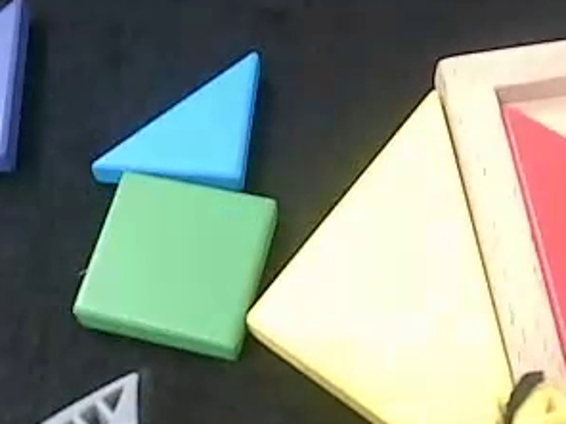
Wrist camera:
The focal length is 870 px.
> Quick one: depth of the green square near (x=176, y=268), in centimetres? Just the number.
17.5
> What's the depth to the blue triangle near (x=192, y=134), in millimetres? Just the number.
192
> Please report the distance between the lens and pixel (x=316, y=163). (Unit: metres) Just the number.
0.196
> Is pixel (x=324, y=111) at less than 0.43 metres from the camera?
yes
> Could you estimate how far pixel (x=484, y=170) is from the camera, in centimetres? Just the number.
18.7
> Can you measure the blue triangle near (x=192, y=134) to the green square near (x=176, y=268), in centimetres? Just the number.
3.3
